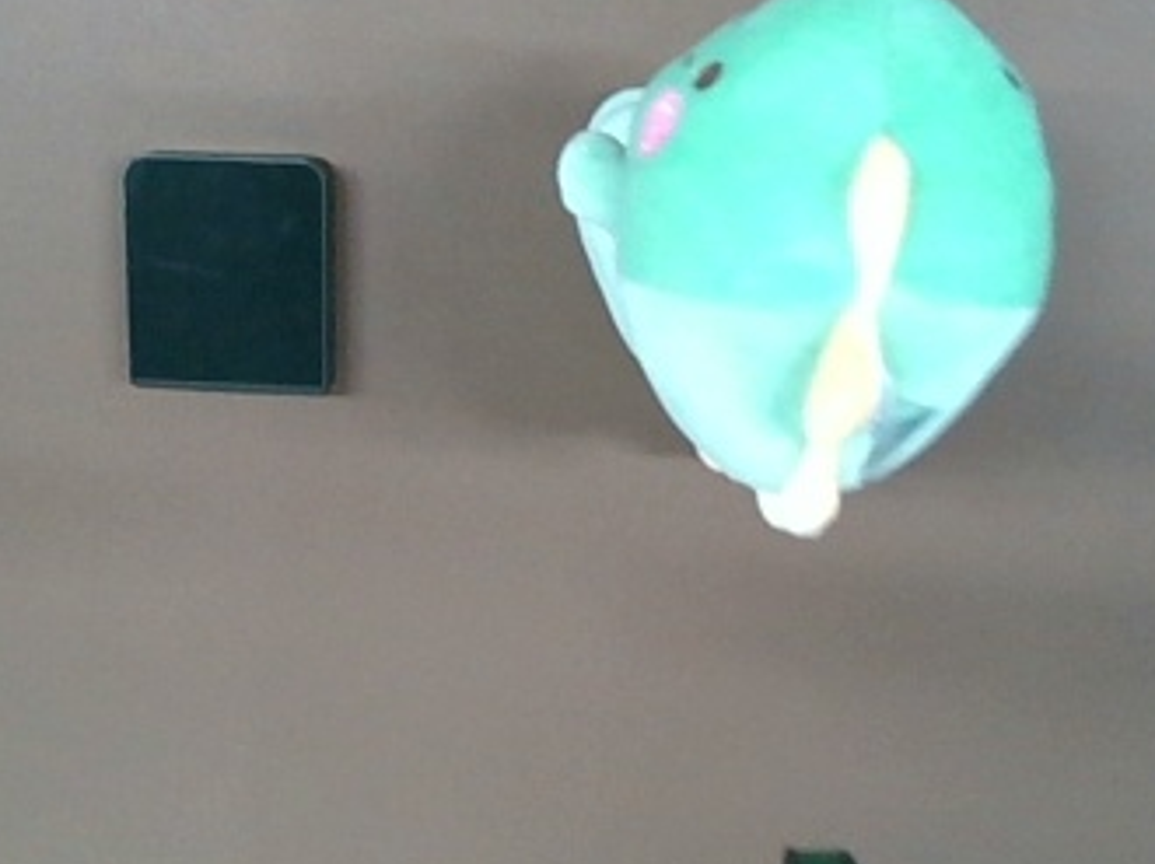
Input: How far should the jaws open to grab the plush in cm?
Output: 11.0 cm
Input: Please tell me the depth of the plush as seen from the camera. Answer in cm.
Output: 29.7 cm, roughly.
